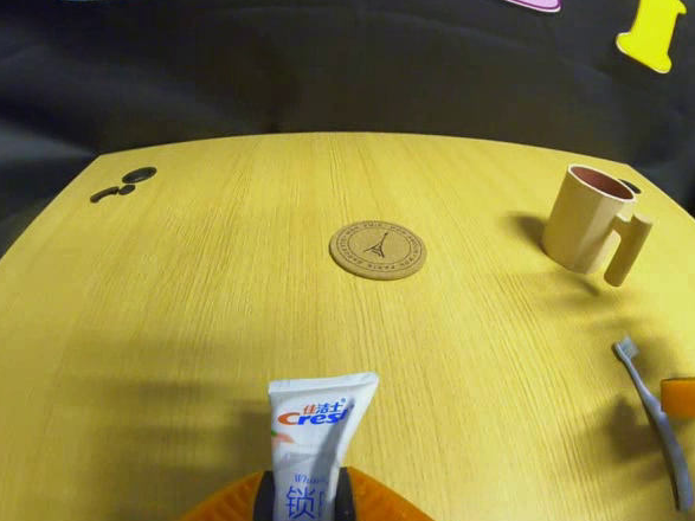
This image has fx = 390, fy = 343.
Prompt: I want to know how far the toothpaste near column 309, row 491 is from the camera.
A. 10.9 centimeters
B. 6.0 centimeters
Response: A. 10.9 centimeters

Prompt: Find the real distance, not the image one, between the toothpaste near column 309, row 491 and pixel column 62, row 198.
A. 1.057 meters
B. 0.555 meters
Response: B. 0.555 meters

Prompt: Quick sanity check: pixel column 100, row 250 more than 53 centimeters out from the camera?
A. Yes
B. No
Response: B. No

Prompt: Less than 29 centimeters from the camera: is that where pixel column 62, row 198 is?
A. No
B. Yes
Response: A. No

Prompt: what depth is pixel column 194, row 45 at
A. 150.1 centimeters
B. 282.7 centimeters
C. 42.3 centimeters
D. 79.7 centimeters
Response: C. 42.3 centimeters

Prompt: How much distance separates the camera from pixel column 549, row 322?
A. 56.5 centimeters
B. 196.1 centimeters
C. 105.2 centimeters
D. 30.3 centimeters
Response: D. 30.3 centimeters

